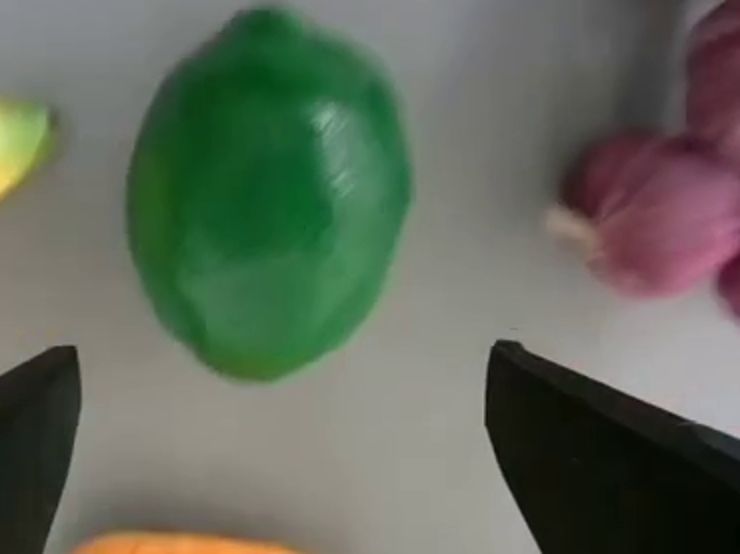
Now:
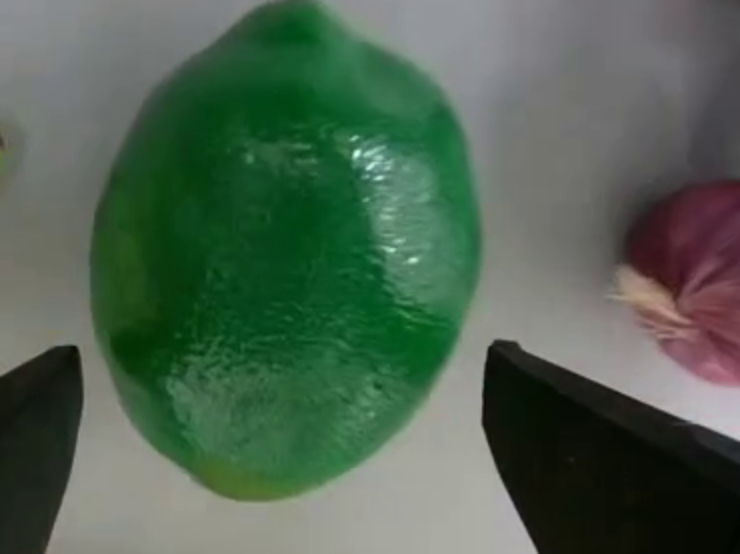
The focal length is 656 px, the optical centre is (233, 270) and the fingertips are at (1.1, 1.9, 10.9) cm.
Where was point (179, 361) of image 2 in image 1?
[196, 272]
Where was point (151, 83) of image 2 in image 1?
[163, 71]
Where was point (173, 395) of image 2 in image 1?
[192, 298]
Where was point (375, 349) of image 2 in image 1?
[338, 256]
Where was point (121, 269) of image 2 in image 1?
[150, 210]
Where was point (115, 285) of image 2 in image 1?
[146, 222]
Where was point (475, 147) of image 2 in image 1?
[411, 110]
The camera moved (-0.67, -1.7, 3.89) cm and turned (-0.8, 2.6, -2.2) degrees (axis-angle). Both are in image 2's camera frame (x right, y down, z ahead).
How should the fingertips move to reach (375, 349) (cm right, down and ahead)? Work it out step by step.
In image 1: (338, 256)
Lens distortion: small
Without the rotation = (338, 256) rotated by (0.8, -2.6, 2.2) degrees = (308, 250)
Disparity in y = 250 − 349 = -99 px
Pixels from centre = 250 − 270 = -20 px
Depth = (focal length × move down − pixels from centre × move ahead) / disparity = (656 × (-1.7) − (-20) × 3.89) / (-99) = (-1115.2 − (-77.8)) / (-99) = -1037.4 / (-99) = 10.5 cm
Right of the camera = (x − centre x) × depth / focal length = (375 − 233) × 10.5 / 656 = 2.3 cm
Down from the camera = (y − centre y) × depth / focal length = (349 − 270) × 10.5 / 656 = 1.3 cm
From the fingertips = (right, down, depth) − fingertips = (2.3, 1.3, 10.5) − (1.1, 1.9, 10.9) = (1.2, -0.6, -0.4) cm
Between the fingers? yes
